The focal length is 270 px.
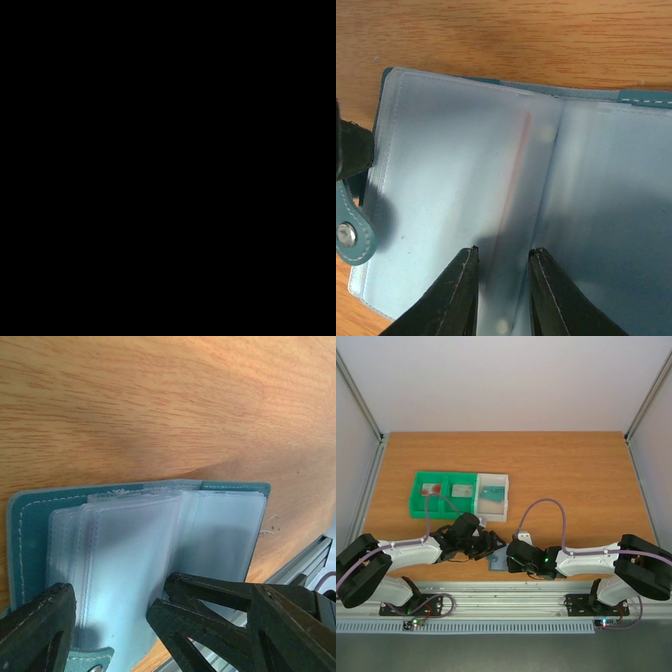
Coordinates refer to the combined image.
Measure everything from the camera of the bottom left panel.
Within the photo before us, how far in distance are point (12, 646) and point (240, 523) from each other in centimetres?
15.1

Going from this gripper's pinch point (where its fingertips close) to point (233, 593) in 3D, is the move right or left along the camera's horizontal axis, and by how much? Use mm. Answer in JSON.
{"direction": "right", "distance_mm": 38}

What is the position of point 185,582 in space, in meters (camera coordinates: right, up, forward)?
(0.010, -0.045, 0.156)

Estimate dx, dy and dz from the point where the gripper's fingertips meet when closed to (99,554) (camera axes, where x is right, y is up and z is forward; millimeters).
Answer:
(-23, 15, 5)

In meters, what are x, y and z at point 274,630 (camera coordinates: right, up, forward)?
(0.030, -0.035, 0.077)

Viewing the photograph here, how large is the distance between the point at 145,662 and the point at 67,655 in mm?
100

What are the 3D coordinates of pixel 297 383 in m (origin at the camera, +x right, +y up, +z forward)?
(0.111, 0.104, 0.236)

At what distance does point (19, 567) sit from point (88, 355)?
0.076 meters

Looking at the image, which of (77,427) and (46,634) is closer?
(46,634)

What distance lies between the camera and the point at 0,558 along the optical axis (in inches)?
3.53

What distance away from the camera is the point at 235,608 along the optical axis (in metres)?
0.152

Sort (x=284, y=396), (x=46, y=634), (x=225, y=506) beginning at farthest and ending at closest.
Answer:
(x=284, y=396)
(x=225, y=506)
(x=46, y=634)

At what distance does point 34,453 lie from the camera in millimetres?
89

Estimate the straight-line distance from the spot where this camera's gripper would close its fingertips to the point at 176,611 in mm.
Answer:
43

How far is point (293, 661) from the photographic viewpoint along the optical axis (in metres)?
0.068

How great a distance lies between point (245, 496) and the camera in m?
0.179

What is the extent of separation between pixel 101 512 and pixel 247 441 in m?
0.138

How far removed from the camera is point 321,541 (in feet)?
1.952

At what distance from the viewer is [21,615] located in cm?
6.8

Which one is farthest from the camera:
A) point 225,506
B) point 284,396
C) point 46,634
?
point 284,396

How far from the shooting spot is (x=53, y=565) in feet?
0.311

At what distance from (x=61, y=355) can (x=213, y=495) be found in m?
0.107

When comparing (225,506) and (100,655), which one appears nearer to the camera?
(100,655)

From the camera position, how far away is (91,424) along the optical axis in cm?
10.1

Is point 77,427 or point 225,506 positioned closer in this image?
point 77,427

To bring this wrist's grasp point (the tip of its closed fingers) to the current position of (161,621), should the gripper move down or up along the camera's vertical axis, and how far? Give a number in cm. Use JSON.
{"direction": "down", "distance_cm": 2.6}

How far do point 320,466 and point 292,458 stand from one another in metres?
0.123
